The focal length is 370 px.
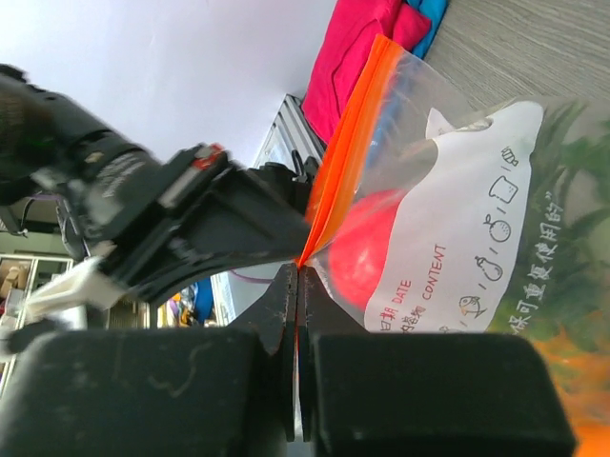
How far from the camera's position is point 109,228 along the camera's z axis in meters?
0.196

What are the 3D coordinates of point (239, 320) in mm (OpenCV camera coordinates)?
(-16, 22, 88)

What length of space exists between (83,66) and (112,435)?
79.3cm

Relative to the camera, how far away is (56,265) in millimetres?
3175

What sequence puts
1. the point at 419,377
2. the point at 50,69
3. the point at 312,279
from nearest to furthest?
the point at 419,377, the point at 312,279, the point at 50,69

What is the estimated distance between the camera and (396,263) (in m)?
0.161

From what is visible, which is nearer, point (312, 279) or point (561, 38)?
point (312, 279)

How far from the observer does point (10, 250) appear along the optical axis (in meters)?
3.148

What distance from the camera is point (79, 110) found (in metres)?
0.238

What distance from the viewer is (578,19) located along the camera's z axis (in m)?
0.319

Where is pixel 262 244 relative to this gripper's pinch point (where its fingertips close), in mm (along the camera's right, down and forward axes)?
(-24, -8, 82)

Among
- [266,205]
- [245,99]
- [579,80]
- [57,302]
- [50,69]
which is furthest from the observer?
[245,99]

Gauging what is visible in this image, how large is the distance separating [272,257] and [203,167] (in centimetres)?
6.8

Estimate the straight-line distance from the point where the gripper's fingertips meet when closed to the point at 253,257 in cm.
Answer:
8.5

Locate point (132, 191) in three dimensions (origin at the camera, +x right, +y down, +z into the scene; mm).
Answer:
(-101, -21, 214)

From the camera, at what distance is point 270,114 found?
841 millimetres

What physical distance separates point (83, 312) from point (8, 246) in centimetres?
384.4

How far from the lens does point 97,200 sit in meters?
0.215

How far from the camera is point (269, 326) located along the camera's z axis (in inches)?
3.30

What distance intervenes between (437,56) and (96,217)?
0.421 m

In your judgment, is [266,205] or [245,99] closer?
[266,205]

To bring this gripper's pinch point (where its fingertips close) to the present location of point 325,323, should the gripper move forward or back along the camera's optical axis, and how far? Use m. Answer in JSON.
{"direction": "back", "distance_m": 0.064}

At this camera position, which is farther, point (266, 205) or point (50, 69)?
point (50, 69)

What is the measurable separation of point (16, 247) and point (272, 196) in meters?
3.858

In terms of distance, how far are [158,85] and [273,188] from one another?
0.371 metres

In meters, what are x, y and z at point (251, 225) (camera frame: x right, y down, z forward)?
(-0.035, -0.002, 0.234)

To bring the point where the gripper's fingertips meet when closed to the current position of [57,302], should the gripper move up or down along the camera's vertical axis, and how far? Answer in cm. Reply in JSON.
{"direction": "down", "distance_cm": 2.1}
